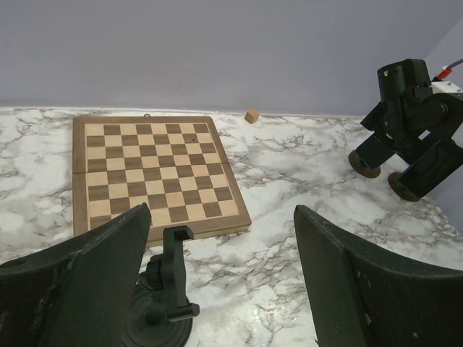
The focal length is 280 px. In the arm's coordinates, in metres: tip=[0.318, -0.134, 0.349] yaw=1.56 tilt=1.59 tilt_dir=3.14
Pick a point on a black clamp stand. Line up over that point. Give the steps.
Black clamp stand: at (160, 287)
Spot straight below the gripper: (183, 292)
Error right in the picture ≈ -0.020 m
Error up in the picture ≈ 0.005 m
Picture right, in the arm's axes = (cos(yaw), sin(yaw)) = (cos(1.56), sin(1.56)) = (0.011, 1.000)
Picture up, in the arm's axes = (-sin(yaw), cos(yaw)) = (-1.000, 0.011)
Move = error right · picture right + error up · picture up = -0.020 · (0.011, 1.000) + 0.005 · (-1.000, 0.011) = (-0.005, -0.020) m
Target = tip + move = (0.318, -0.134) + (-0.005, -0.020) = (0.313, -0.154) m
Length of the move = √((-0.005)² + (-0.020)²) = 0.021 m
Lined up to begin with (within 0.02 m)? 0.021 ≥ 0.02, so no
